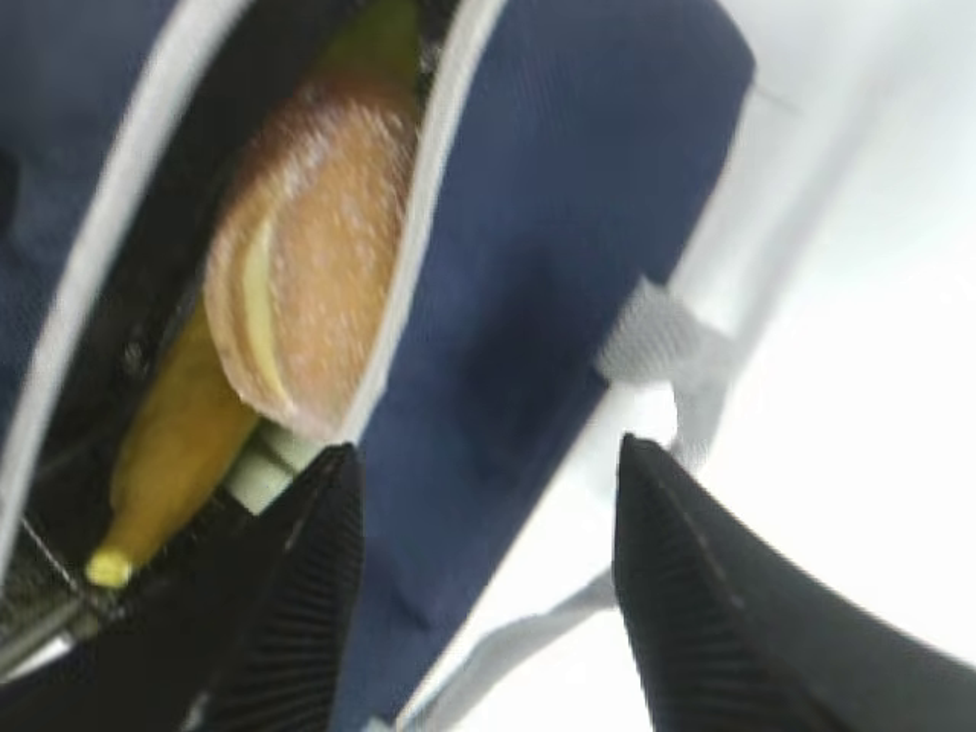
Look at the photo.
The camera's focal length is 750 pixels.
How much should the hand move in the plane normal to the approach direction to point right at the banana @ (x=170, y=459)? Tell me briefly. You'd move 3.9 in to the left and 2.4 in down.
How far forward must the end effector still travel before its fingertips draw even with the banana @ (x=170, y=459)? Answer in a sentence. The approach-axis offset between the TCP and the banana @ (x=170, y=459) is 4.2 in.
